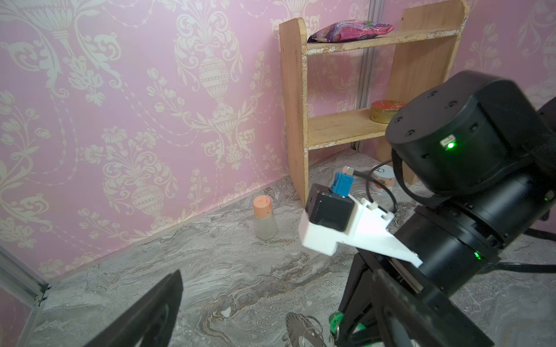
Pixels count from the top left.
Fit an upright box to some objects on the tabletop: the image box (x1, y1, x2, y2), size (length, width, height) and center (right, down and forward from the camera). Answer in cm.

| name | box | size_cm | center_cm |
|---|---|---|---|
| clear plastic container | [253, 195, 278, 240] | [5.7, 4.3, 11.5] | [-3.3, 12.0, 54.5] |

